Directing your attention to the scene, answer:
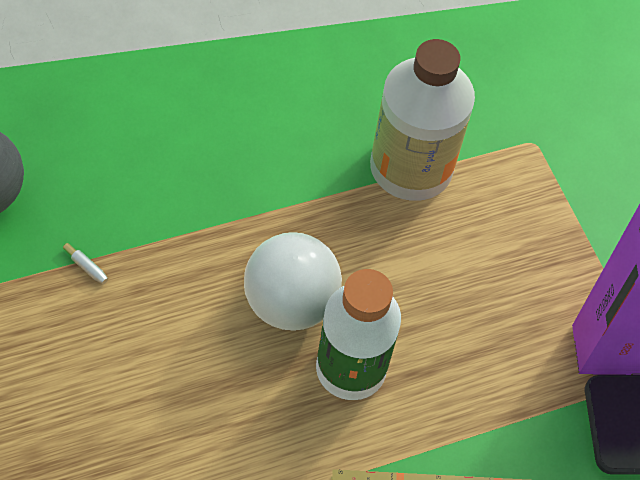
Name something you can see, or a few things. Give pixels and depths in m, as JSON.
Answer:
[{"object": "bottle", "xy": [358, 336], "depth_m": 0.762}]

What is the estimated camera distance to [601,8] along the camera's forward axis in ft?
3.380

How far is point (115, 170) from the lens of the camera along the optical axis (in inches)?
36.01

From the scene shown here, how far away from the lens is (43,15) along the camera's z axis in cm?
192.5

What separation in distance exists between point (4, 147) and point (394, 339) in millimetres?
302

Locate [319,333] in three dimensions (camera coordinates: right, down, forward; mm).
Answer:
(0, 65, 858)

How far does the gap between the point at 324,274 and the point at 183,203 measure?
14.5 cm

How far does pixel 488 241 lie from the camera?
0.906 meters

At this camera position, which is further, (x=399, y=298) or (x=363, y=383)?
(x=399, y=298)

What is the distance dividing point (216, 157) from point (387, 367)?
0.219m

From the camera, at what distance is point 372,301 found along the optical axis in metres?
0.747

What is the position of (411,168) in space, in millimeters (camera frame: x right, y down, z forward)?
(66, -51, 884)

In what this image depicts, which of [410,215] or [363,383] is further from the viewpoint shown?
[410,215]

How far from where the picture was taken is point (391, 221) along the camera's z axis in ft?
2.982

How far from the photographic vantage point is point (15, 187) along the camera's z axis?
85.8 centimetres

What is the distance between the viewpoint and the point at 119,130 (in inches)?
36.73

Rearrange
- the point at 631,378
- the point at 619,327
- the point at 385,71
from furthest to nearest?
1. the point at 385,71
2. the point at 631,378
3. the point at 619,327

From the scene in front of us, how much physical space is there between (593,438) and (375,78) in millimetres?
331
